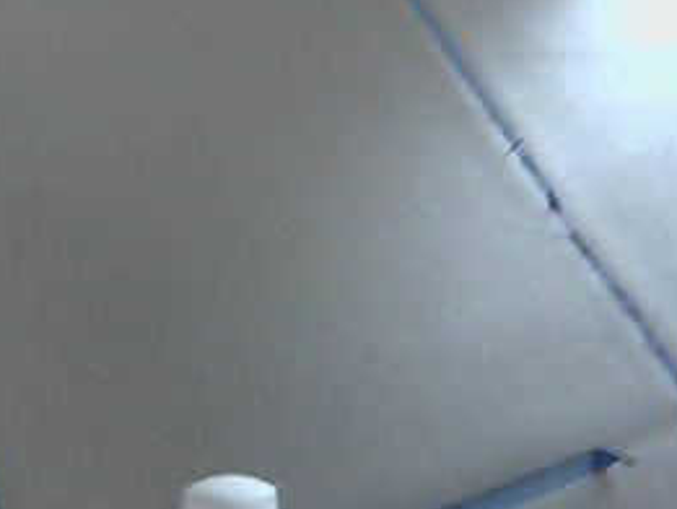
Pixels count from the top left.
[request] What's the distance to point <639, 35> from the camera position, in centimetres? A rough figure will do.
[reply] About 88 centimetres from the camera.
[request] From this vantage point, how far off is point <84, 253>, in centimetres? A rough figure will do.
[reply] About 58 centimetres.
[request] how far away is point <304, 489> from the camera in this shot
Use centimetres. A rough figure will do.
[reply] About 57 centimetres from the camera.
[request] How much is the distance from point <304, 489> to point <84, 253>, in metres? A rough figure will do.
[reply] Estimated: 0.15 metres.
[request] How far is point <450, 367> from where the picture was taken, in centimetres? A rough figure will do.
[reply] Depth: 65 centimetres.
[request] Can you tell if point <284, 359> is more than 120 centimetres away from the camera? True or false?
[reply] False.
